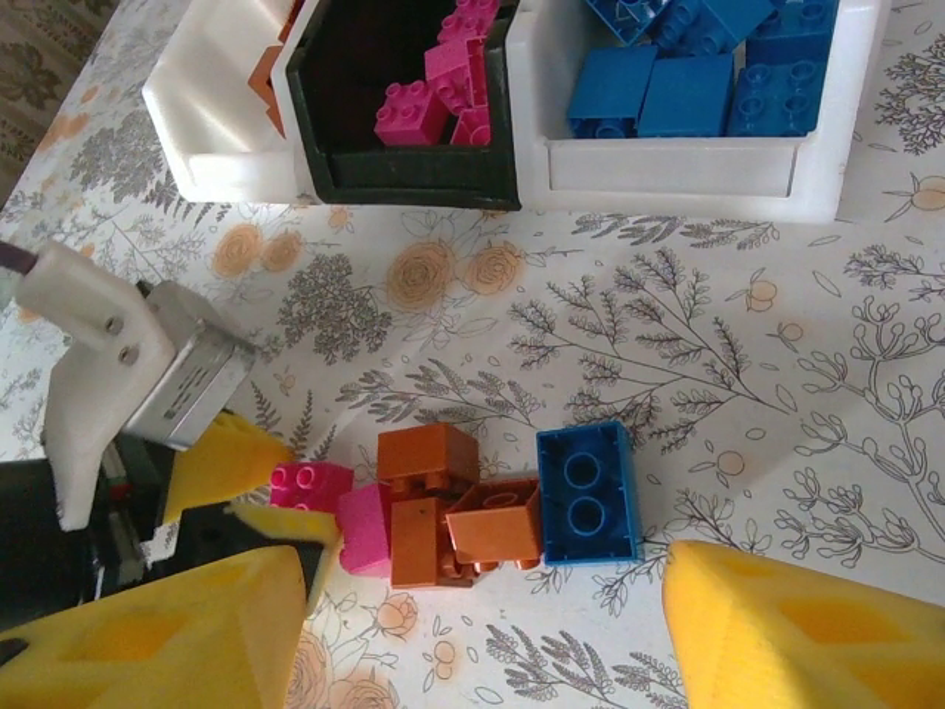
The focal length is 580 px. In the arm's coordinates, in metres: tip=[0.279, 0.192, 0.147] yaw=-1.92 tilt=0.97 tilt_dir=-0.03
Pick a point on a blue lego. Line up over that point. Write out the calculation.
Blue lego: pixel (606, 107)
Where the gripper would land: (640, 604)
Gap right in the picture ≈ 0.021 m, ignoring height (the point only appears left of the landing spot because of the viewpoint)
Gap up in the picture ≈ 0.195 m
Picture right, in the arm's axes = (cos(yaw), sin(yaw)) = (cos(-1.92), sin(-1.92)) = (-0.342, -0.940)
Picture up, in the arm's axes = (-sin(yaw), cos(yaw)) = (0.940, -0.342)
Move = gap right × picture right + gap up × picture up = 0.021 × (-0.342, -0.940) + 0.195 × (0.940, -0.342) = (0.176, -0.086) m
Goal = tip + move = (0.279, 0.192) + (0.176, -0.086) = (0.455, 0.106) m
Distance to move = √(0.176² + (-0.086)²) = 0.196 m
Lined up before the move (within 0.02 m)? 0.196 ≥ 0.02, so no
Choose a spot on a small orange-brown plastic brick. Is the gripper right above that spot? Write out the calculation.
Small orange-brown plastic brick: pixel (493, 523)
Where the gripper would land: (640, 604)
Gap right in the picture ≈ -0.041 m
Gap up in the picture ≈ 0.027 m
Picture right, in the arm's axes = (cos(yaw), sin(yaw)) = (cos(-1.92), sin(-1.92)) = (-0.342, -0.940)
Picture up, in the arm's axes = (-sin(yaw), cos(yaw)) = (0.940, -0.342)
Move = gap right × picture right + gap up × picture up = -0.041 × (-0.342, -0.940) + 0.027 × (0.940, -0.342) = (0.039, 0.029) m
Goal = tip + move = (0.279, 0.192) + (0.039, 0.029) = (0.318, 0.221) m
Distance to move = √(0.039² + 0.029²) = 0.049 m
Lined up (within 0.02 m)? 0.049 ≥ 0.02, so no
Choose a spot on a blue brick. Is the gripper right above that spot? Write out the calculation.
Blue brick: pixel (585, 464)
Where the gripper would land: (640, 604)
Gap right in the picture ≈ -0.010 m
Gap up in the picture ≈ 0.047 m
Picture right, in the arm's axes = (cos(yaw), sin(yaw)) = (cos(-1.92), sin(-1.92)) = (-0.342, -0.940)
Picture up, in the arm's axes = (-sin(yaw), cos(yaw)) = (0.940, -0.342)
Move = gap right × picture right + gap up × picture up = -0.010 × (-0.342, -0.940) + 0.047 × (0.940, -0.342) = (0.048, -0.007) m
Goal = tip + move = (0.279, 0.192) + (0.048, -0.007) = (0.327, 0.185) m
Distance to move = √(0.048² + (-0.007)²) = 0.049 m
Lined up (within 0.02 m)? 0.049 ≥ 0.02, so no
